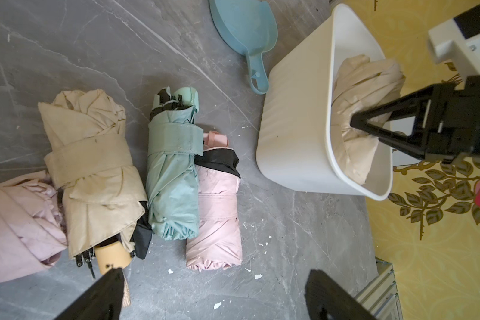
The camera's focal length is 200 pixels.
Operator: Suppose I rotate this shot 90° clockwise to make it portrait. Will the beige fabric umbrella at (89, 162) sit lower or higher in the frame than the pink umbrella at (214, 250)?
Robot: higher
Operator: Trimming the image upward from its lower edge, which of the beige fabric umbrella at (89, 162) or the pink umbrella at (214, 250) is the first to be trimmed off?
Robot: the pink umbrella
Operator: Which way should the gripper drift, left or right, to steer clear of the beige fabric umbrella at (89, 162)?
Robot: right
